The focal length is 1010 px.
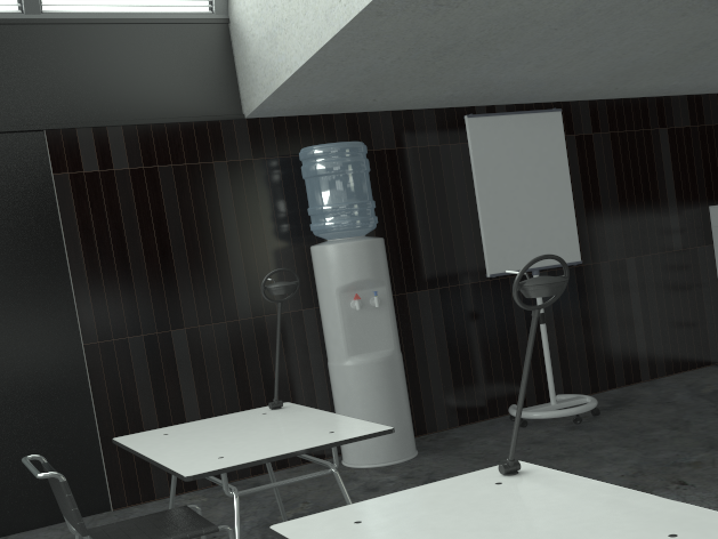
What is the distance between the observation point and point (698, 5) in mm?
5152

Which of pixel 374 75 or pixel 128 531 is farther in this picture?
pixel 374 75

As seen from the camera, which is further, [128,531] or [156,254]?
[156,254]

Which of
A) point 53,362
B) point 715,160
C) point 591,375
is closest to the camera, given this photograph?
point 53,362

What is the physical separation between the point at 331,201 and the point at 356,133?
712 mm

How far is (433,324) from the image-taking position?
20.4ft

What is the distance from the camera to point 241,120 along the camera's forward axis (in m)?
5.71

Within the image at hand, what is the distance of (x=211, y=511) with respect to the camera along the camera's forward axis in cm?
508

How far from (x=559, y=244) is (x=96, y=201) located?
2.71 metres

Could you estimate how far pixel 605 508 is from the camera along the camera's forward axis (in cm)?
211

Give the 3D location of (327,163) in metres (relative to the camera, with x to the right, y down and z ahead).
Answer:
(-0.17, -0.56, 5.46)

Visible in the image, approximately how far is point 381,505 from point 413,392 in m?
3.79

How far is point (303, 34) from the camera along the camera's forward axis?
193 inches

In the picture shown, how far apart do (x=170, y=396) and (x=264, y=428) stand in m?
2.05

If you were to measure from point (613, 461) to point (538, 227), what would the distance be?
1665 millimetres

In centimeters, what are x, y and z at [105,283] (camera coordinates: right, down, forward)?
(-131, 8, 533)

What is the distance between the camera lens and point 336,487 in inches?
206

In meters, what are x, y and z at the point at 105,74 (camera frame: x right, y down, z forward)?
(-1.31, -1.01, 5.38)

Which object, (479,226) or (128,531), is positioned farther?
(479,226)

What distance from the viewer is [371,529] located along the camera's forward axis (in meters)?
2.19

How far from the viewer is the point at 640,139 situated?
7021 millimetres

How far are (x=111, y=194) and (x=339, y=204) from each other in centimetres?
118

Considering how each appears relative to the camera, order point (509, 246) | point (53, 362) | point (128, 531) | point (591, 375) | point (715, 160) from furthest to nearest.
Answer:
point (715, 160)
point (591, 375)
point (509, 246)
point (53, 362)
point (128, 531)
